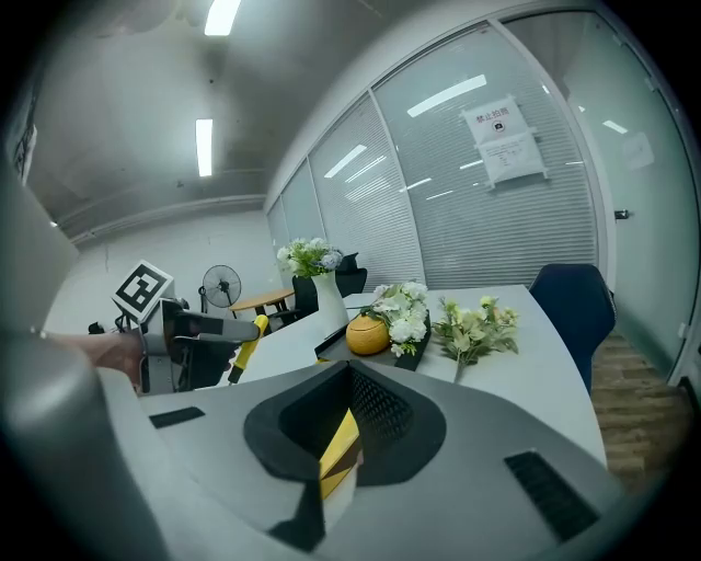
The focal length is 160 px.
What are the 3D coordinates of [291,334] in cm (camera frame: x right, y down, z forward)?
(-25.4, 24.2, 68.5)

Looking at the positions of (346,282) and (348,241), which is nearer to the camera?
(346,282)

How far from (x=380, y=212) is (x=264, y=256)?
3.276 m

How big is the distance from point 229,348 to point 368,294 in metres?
0.940

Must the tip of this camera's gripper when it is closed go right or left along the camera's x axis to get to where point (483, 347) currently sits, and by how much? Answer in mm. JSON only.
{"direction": "right", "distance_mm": 320}

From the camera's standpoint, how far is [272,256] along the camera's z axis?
3.734 metres

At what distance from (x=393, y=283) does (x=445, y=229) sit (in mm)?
590

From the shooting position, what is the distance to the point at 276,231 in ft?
10.781

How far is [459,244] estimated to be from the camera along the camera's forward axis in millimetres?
899

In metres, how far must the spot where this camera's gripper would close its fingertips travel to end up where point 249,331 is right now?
0.153

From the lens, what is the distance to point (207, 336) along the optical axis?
5.91 inches

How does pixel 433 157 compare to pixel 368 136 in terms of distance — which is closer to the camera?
pixel 433 157

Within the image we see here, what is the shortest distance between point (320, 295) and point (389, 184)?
1.069 m

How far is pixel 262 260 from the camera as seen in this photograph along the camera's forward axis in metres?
3.610

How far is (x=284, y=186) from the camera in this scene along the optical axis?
2467mm

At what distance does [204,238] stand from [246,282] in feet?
4.639

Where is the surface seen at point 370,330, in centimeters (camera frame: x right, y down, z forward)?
(4.2, 10.1, 32.1)

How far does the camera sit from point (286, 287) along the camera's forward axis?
11.886 feet

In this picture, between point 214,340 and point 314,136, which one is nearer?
point 214,340

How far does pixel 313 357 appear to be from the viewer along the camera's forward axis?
0.471m

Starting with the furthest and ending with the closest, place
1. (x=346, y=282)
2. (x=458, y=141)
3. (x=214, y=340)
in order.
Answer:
(x=346, y=282) > (x=458, y=141) > (x=214, y=340)

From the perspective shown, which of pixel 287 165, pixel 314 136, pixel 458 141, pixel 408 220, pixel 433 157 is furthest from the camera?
pixel 287 165

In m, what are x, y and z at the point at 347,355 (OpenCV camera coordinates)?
(-0.004, 0.167, 0.344)

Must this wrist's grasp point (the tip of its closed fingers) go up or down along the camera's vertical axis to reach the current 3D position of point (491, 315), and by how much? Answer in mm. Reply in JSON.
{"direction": "down", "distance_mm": 28}

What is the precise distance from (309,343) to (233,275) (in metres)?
3.222

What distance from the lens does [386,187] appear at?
1168 millimetres

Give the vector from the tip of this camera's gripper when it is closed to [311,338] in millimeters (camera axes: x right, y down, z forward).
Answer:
(-141, 174, 507)
